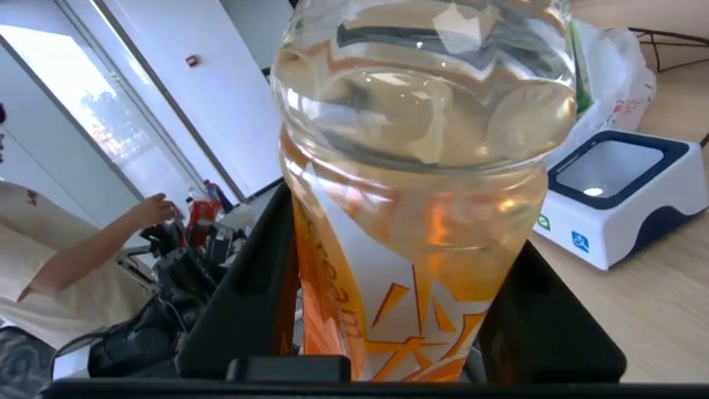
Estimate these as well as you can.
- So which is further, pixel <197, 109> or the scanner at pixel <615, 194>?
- Pixel <197, 109> is the more distant one.
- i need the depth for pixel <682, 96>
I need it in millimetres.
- I'd say 467 millimetres.
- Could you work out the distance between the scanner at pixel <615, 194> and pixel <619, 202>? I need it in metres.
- 0.012 metres or so.
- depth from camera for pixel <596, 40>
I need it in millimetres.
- About 473 millimetres from the camera.
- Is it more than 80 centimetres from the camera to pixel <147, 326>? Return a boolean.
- false
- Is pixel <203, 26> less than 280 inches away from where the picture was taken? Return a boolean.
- true
